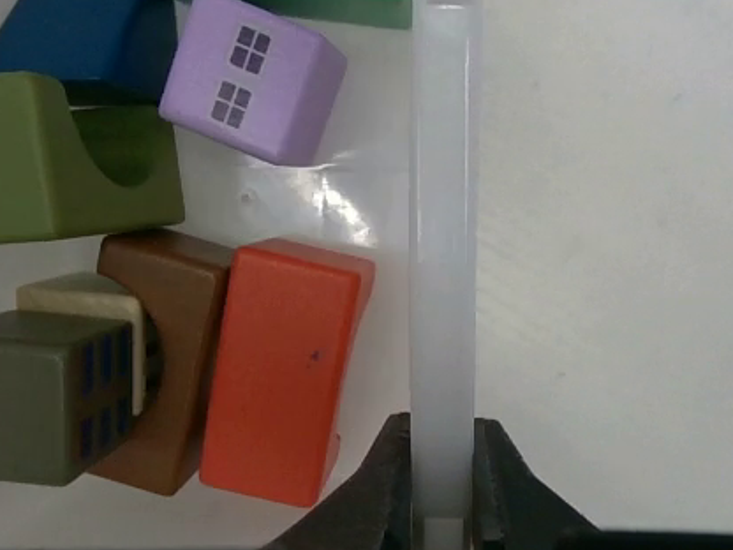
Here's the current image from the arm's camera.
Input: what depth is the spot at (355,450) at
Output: Around 23.5 centimeters
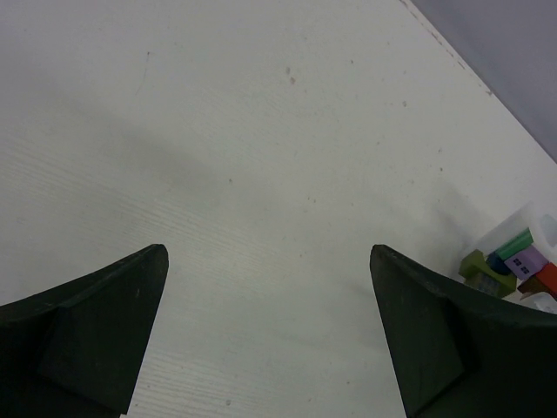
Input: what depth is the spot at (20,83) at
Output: Around 22.8 centimeters
